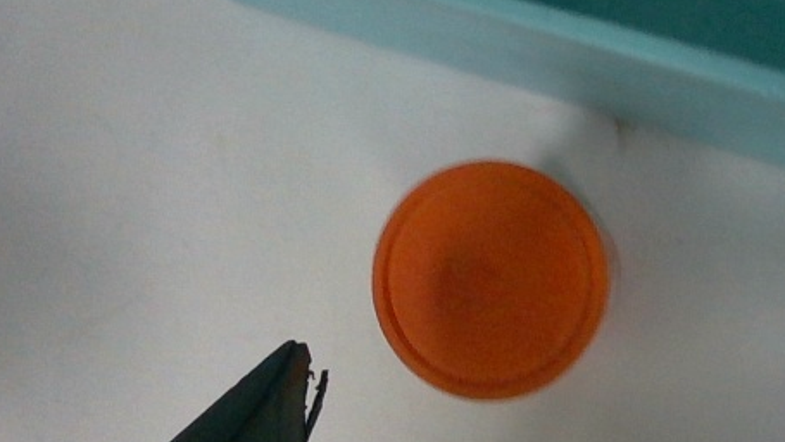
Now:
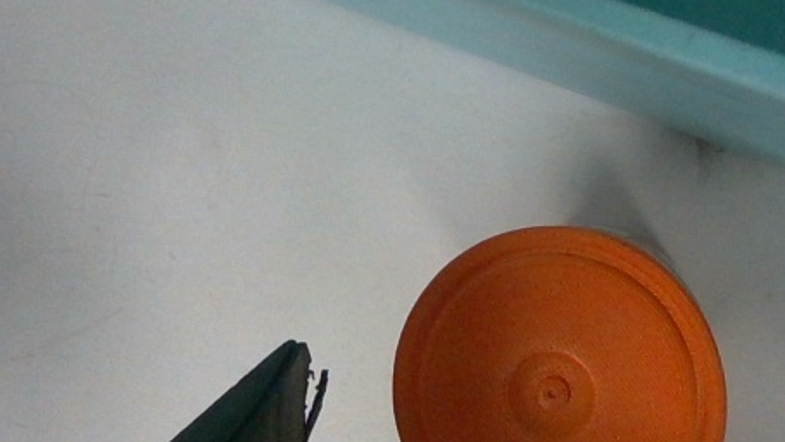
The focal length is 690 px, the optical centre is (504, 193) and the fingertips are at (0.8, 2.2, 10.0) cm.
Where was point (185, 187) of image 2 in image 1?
[195, 186]
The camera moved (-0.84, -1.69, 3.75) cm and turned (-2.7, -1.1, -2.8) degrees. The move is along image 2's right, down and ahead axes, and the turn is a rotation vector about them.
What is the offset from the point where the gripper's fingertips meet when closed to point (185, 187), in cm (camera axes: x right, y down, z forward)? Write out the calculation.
In image 1: (195, 186)
Lens distortion: small
Corrected for the turn = (195, 186) rotated by (2.7, 1.1, 2.8) degrees = (212, 139)
Disparity in y = 139 − 187 = -48 px
Pixels from centre = 139 − 193 = -54 px
Depth = (focal length × move down − pixels from centre × move ahead) ÷ disparity = (690 × (-1.69) − (-54) × 3.75) ÷ (-48) = (-1166.1 − (-202.5)) ÷ (-48) = -963.6 ÷ (-48) = 20.1 cm
Right of the camera = (x − centre x) × depth ÷ focal length = (185 − 504) × 20.1 ÷ 690 = -9.3 cm
Down from the camera = (y − centre y) × depth ÷ focal length = (187 − 193) × 20.1 ÷ 690 = -0.2 cm
From the fingertips = (right, down, depth) − fingertips = (-9.3, -0.2, 20.1) − (0.8, 2.2, 10.0) = (-10.1, -2.4, 10.1) cm
Between the fingers? no
